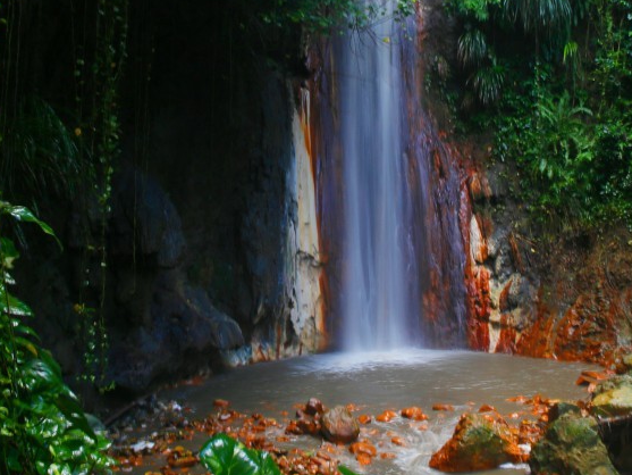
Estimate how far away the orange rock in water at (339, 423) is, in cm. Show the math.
Edge pixels: (318, 425), (359, 425)
True size: about 27.7 cm
Size in pixels = 359 - 318 = 41 px
Focal length: about 660 px
Distance from the camera = focal length * true size / size in pixels = 660 * 27.7 / 41 = 445.9 cm
